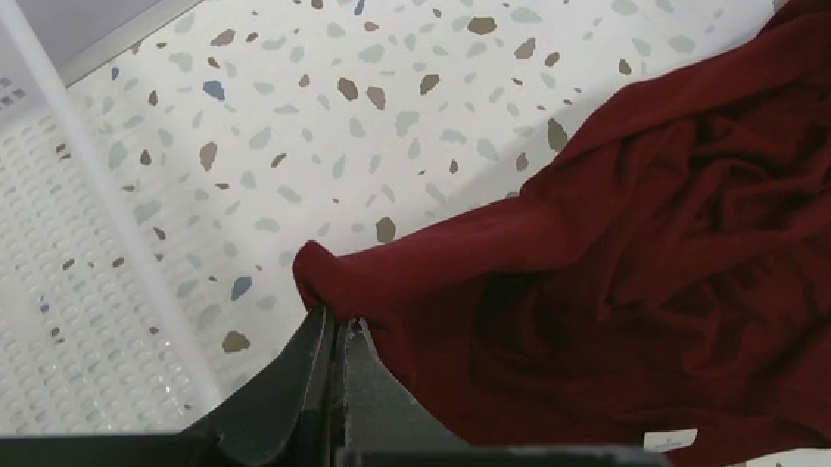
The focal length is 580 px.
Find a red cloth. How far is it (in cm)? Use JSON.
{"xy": [619, 302], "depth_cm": 34.5}
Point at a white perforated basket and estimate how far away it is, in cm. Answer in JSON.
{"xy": [37, 321], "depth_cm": 40.9}
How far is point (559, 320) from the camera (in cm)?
35.7
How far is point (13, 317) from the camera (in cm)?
41.1
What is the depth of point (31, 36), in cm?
34.4
